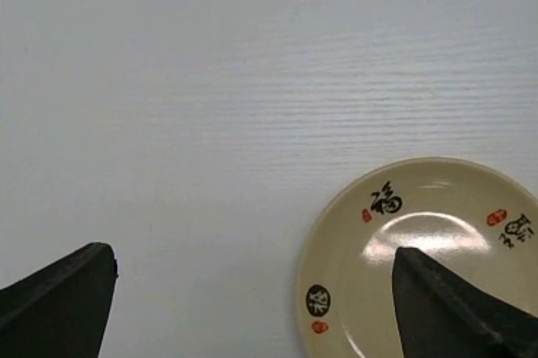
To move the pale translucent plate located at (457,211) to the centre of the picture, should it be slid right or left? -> left
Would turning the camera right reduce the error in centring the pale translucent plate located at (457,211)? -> yes
